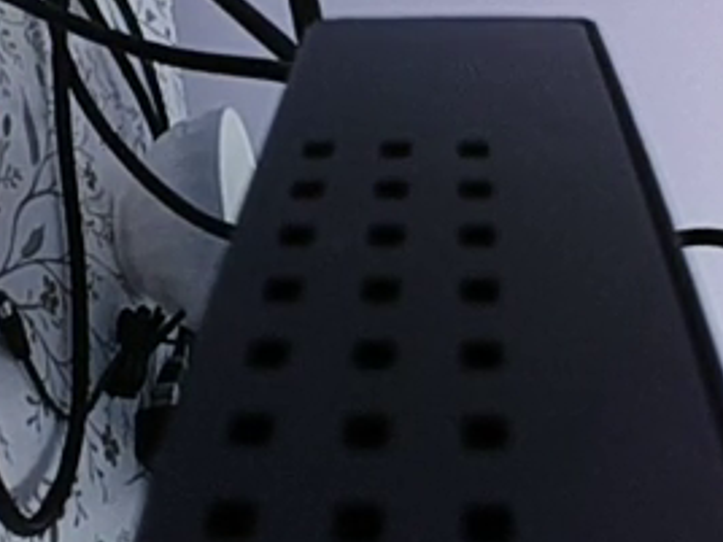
When you look at this picture and think about how far things are from the camera, which would you say is nearer, point (52,33) or point (290,182)? Answer: point (290,182)
Compare the depth of point (697,98) and point (689,351). Which is farther? Answer: point (697,98)
How far is point (500,200) from me, looking through this camera? Measure in millimetres. Answer: 61
Which of point (47,136) or point (406,462) is the shorter distance from the camera? Answer: point (406,462)
